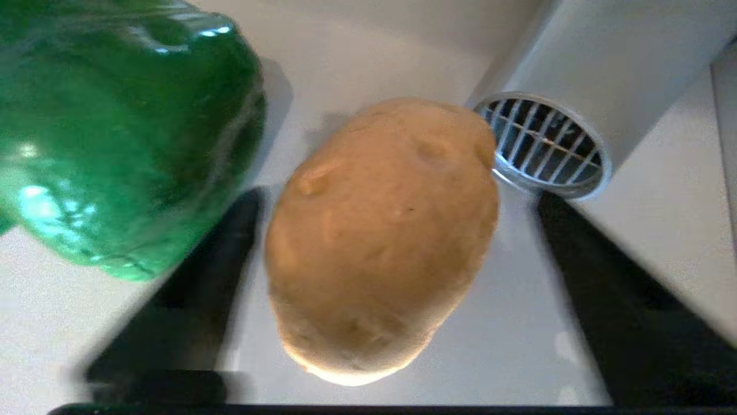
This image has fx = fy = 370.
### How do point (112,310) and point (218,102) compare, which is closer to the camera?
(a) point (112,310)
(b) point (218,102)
(b) point (218,102)

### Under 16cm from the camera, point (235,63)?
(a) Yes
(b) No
(a) Yes

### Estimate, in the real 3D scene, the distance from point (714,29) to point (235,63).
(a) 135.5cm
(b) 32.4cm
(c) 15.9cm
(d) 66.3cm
(c) 15.9cm

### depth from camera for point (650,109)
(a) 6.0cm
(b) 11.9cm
(b) 11.9cm

